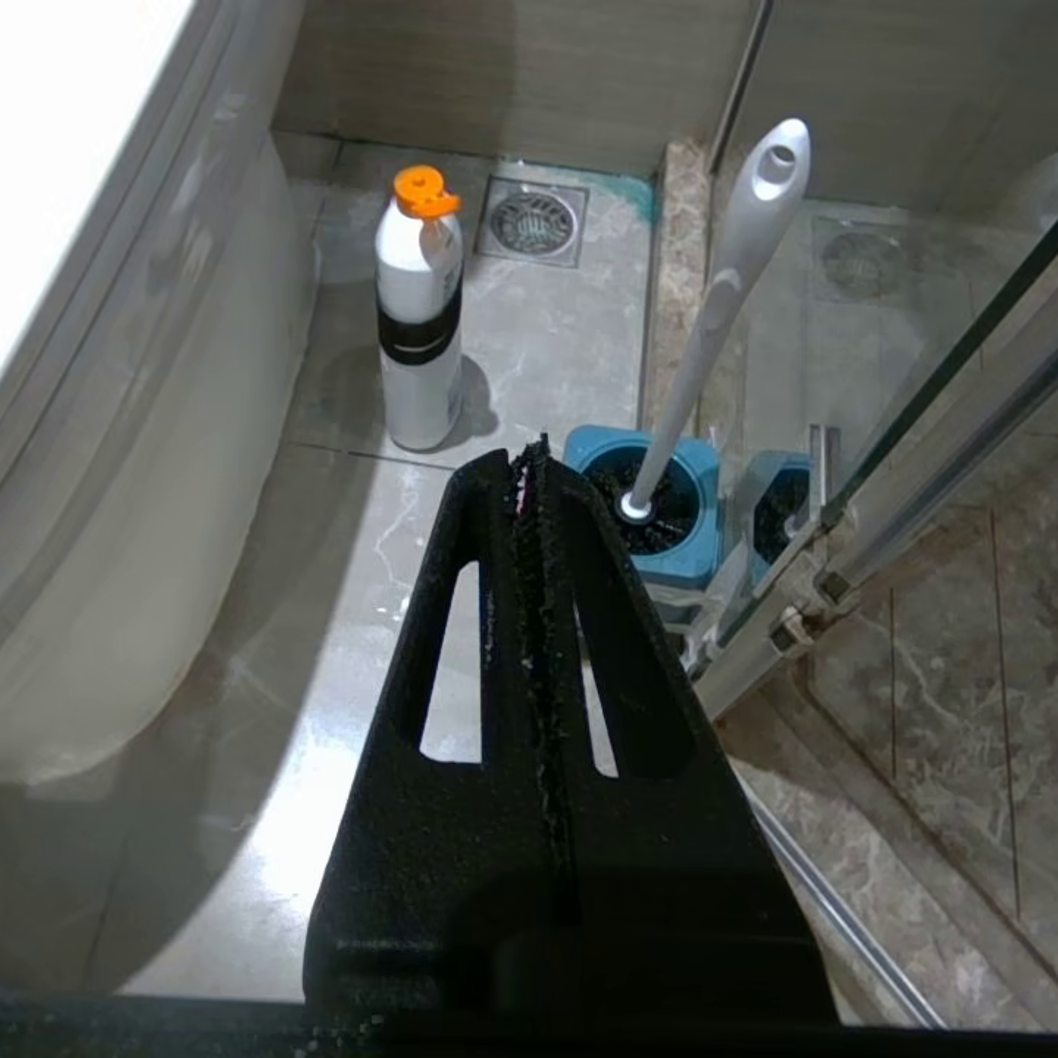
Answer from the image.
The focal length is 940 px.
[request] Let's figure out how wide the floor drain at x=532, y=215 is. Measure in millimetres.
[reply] The floor drain at x=532, y=215 measures 92 millimetres across.
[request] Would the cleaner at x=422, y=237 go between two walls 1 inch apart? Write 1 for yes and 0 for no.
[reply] 0
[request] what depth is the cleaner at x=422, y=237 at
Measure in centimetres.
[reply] In camera coordinates, the cleaner at x=422, y=237 has a depth of 58.1 centimetres.
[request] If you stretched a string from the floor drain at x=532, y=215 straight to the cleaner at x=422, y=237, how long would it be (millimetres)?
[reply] Measured point to point, the floor drain at x=532, y=215 and the cleaner at x=422, y=237 are 362 millimetres apart.
